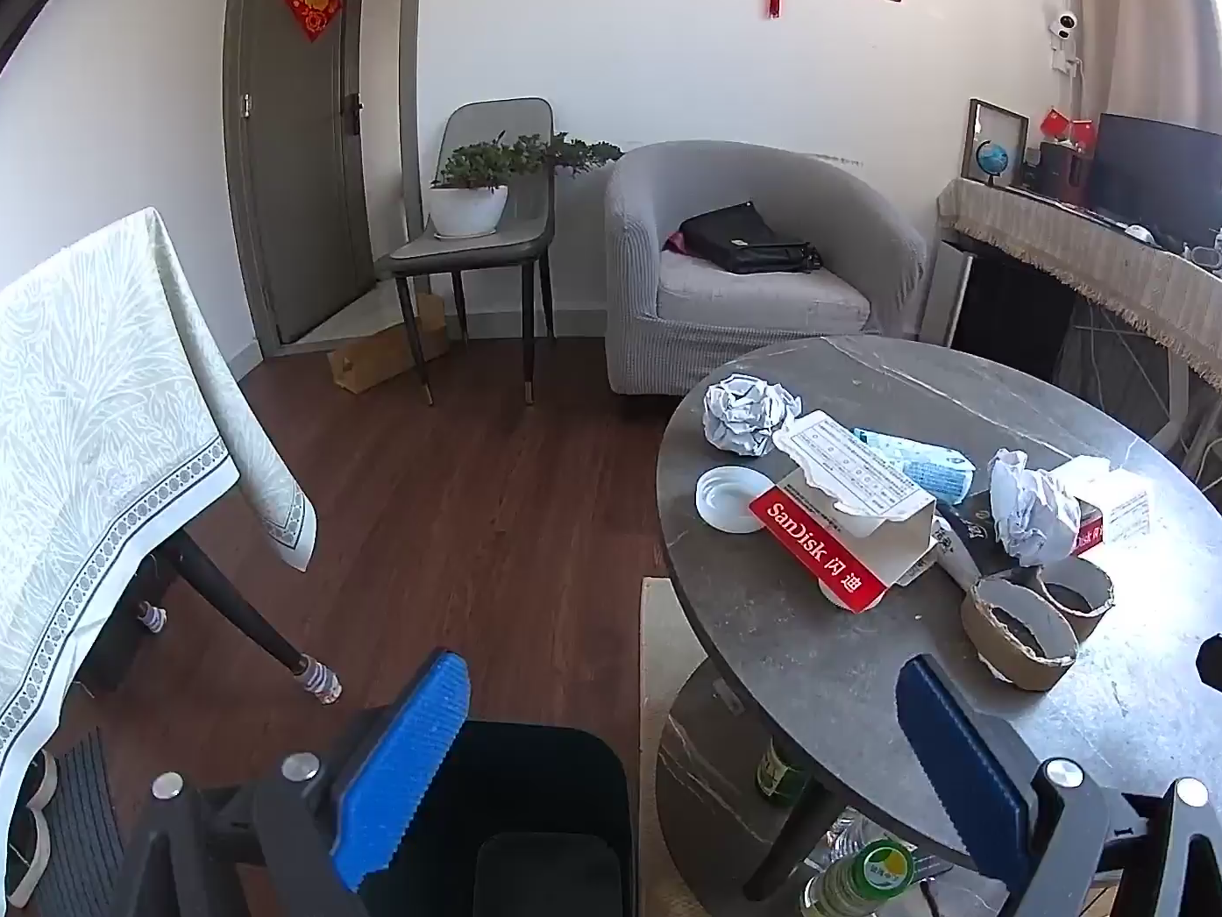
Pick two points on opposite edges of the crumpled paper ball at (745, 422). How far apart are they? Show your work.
Real span ≈ 4.3 cm
Edges: (736, 452), (760, 379)
Span in the image = √((760 - 736)² + (452 - 379)²) = 77 px
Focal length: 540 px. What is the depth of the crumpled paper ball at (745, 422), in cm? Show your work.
Depth = focal length × real span / span in the image = 540 × 4.3 / 77 = 30.2 cm
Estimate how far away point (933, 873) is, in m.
0.406
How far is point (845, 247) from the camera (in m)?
1.173
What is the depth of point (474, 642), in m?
0.798
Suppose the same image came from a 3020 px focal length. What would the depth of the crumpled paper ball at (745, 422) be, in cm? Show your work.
Depth = focal length × real span / span in the image = 3020 × 4.3 / 77 = 168.6 cm
